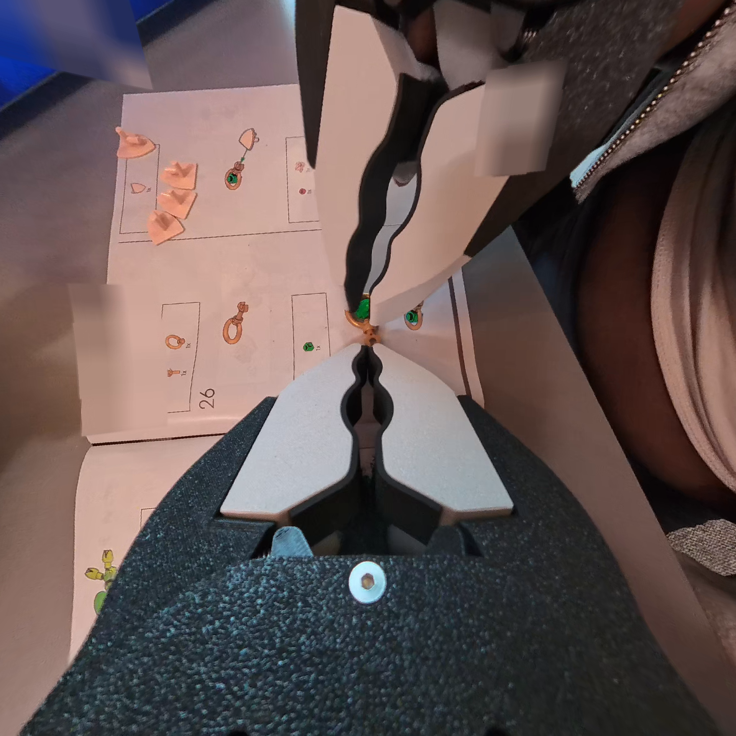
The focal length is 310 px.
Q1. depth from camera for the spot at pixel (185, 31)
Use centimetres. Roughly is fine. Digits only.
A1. 19

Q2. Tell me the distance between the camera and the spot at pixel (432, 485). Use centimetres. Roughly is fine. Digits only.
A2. 7

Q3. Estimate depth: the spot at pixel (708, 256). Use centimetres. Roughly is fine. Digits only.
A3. 14

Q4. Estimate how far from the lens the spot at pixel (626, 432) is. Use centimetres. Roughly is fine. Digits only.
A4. 19

